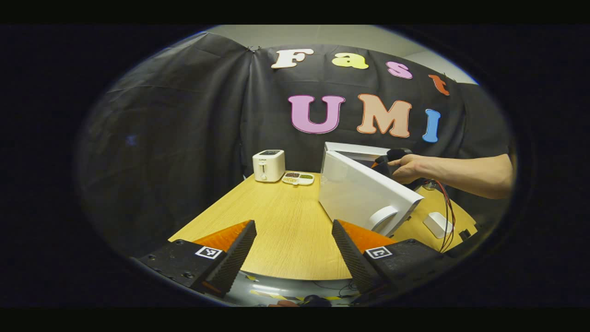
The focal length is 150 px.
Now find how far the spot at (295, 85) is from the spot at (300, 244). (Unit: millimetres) approximately 847 millimetres
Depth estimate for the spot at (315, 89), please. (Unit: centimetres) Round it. approximately 70 centimetres
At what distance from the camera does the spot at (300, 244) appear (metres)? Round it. approximately 0.34 metres
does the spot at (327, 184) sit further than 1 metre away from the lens no
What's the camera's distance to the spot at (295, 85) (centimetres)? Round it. approximately 71 centimetres
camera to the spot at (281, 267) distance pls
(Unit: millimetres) approximately 258 millimetres
